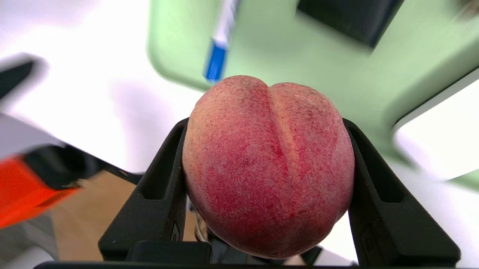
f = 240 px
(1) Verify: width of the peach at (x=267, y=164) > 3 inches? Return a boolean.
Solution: false
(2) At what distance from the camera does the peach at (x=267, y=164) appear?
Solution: 7.3 centimeters
